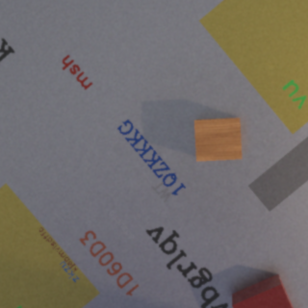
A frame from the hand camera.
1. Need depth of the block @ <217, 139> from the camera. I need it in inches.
16.9 in from the camera.
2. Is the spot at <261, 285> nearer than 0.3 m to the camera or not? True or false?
False
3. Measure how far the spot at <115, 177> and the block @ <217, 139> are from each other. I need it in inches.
I'd say 4.1 in.
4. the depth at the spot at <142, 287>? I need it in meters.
Roughly 0.485 m.
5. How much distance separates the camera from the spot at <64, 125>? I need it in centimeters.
It's about 48.2 cm away.
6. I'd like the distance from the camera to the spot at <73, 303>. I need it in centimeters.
49.5 cm, roughly.
